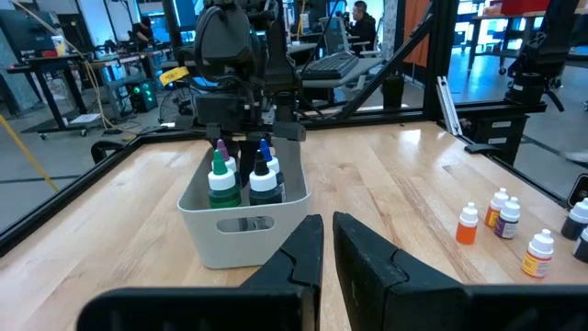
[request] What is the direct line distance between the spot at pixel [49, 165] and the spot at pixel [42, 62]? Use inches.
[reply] 53.2 in
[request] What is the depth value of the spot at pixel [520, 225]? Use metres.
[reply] 0.354 m
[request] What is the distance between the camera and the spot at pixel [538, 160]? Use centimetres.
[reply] 233.2 cm
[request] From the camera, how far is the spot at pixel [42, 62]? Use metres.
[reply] 3.435 m
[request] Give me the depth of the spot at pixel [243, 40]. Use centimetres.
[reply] 31.9 cm
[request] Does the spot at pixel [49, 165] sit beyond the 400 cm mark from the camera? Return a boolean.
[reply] false
